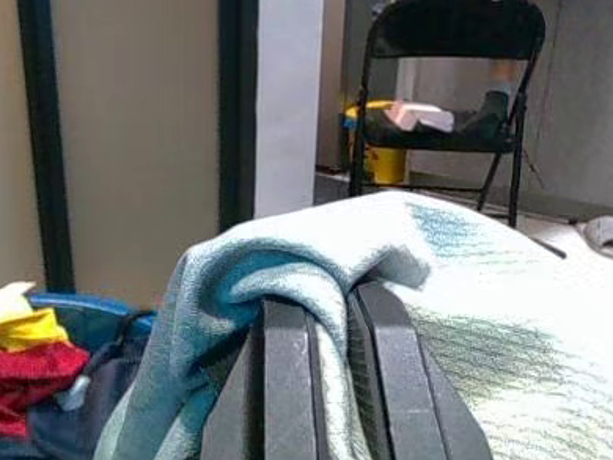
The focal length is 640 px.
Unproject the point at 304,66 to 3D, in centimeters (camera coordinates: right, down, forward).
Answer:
(-0.7, -32.4, 125.1)

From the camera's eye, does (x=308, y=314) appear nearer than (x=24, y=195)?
Yes

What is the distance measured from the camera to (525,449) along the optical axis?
9.7 cm

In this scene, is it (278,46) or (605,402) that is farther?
(278,46)

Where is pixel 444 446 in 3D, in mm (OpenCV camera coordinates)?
(16, 25, 75)

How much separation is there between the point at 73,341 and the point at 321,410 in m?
0.415

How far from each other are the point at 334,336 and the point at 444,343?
0.024 m

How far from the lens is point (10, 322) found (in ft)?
1.369

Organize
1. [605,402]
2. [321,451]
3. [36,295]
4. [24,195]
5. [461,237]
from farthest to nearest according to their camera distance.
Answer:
[24,195] > [36,295] > [461,237] > [605,402] > [321,451]

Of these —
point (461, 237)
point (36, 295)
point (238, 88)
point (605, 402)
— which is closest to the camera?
point (605, 402)

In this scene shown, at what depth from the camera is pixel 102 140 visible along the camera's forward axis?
1.035m

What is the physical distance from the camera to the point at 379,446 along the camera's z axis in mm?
76

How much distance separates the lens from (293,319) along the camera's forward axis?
90mm

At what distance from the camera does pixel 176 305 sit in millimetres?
102

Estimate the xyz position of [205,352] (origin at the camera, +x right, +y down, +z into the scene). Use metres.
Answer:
(-0.017, 0.020, 0.102)

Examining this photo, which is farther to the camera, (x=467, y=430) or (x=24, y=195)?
(x=24, y=195)

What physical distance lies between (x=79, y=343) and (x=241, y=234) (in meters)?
0.392

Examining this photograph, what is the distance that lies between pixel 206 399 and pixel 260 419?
0.107 feet

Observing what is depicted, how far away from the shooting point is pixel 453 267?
12.1 cm

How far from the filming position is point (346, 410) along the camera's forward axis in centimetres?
8.1

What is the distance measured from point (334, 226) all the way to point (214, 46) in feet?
3.402

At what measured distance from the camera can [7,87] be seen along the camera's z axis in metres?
0.891

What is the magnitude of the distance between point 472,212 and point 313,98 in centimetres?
120.8
